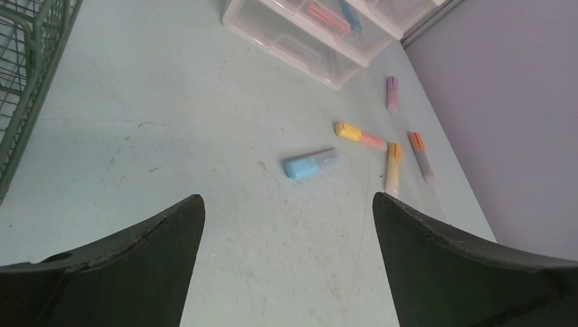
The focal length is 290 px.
fingertip distance (the light blue highlighter) ... 21.8 cm
